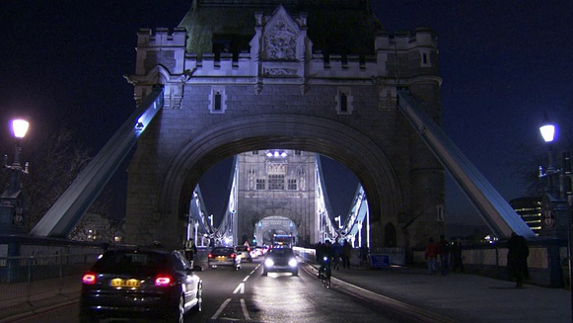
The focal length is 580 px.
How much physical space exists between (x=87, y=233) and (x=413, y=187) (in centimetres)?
3049

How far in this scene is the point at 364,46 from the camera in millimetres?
31857

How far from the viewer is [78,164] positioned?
34367mm

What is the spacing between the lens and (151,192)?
28541 mm

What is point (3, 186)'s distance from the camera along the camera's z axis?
31.1m

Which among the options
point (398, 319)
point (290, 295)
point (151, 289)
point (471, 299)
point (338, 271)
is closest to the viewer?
point (151, 289)

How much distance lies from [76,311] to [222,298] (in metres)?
3.86

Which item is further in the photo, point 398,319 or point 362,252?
point 362,252

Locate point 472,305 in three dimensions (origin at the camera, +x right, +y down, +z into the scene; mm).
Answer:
(3704, 2861, 11561)

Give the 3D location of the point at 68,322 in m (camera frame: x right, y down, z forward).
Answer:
(-3.55, 2.62, 9.51)

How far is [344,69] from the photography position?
97.6 ft

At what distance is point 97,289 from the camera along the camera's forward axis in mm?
8425

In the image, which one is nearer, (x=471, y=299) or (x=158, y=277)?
(x=158, y=277)

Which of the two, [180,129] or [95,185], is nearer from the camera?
[95,185]

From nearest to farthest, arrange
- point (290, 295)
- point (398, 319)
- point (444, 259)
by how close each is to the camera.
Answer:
point (398, 319)
point (290, 295)
point (444, 259)

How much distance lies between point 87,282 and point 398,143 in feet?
74.4

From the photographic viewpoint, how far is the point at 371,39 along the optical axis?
32.2 metres

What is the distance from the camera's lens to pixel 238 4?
3429 centimetres

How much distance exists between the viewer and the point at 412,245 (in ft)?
89.8

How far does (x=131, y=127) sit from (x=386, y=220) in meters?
13.2

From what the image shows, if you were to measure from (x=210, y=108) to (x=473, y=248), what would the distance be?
1465cm

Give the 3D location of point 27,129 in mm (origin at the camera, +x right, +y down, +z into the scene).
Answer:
(-6124, -746, 13747)

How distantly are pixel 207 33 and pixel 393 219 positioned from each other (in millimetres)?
14573
